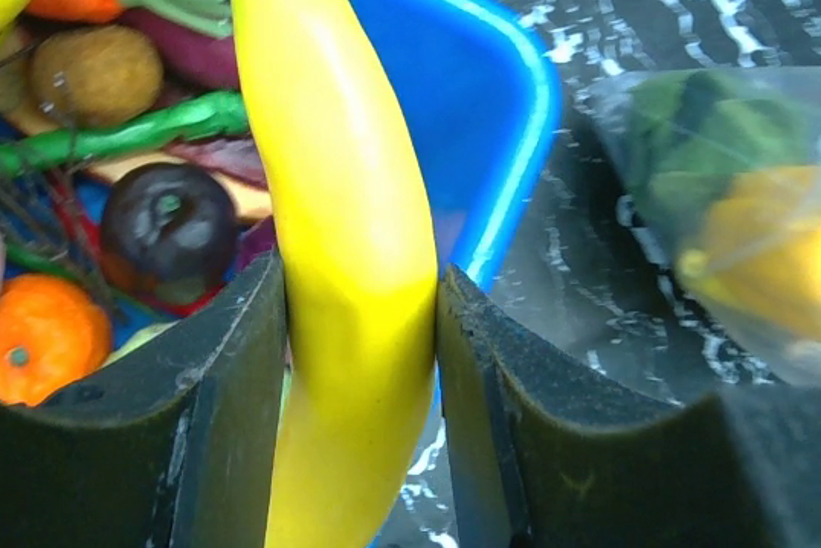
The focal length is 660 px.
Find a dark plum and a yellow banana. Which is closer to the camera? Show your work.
Dark plum: at (168, 220), depth ≈ 28.1 cm
Yellow banana: at (345, 200), depth ≈ 12.2 cm
Compare the depths: 12.2 < 28.1
Closer to the camera: yellow banana
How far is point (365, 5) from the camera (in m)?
0.286
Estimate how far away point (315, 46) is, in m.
0.121
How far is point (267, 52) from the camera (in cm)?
12.3
